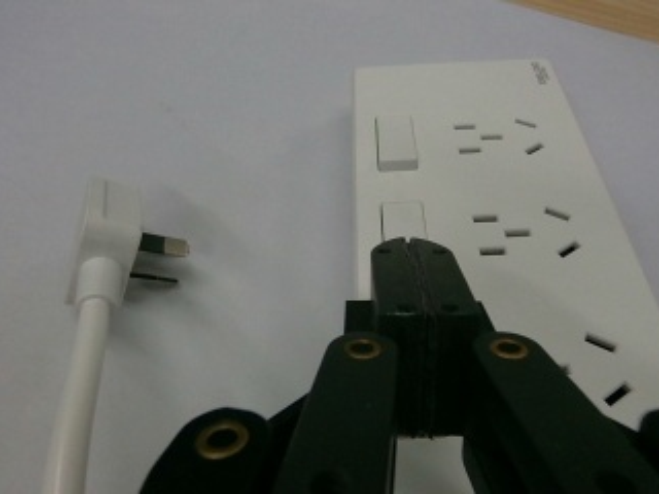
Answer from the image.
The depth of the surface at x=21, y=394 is 15.1 cm.
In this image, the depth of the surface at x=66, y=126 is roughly 22.9 cm.
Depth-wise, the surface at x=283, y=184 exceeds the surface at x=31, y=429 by 4.7 cm.
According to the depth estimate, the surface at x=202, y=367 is 14.9 cm from the camera.
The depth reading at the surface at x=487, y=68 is 18.2 cm.
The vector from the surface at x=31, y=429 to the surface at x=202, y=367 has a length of 5.3 cm.
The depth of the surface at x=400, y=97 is 17.8 cm.
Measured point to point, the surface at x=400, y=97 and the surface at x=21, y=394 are 16.8 cm apart.
